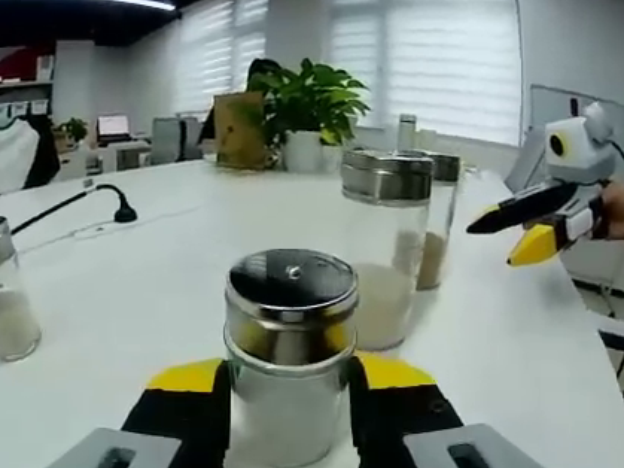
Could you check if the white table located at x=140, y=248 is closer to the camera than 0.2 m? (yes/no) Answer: No
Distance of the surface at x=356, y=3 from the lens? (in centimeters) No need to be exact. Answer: 214
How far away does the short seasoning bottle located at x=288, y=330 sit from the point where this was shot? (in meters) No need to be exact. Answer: 0.08
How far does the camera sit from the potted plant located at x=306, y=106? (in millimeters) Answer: 882
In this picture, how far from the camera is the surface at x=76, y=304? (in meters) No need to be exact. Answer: 0.20
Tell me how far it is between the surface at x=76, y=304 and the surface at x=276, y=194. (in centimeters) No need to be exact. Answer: 48
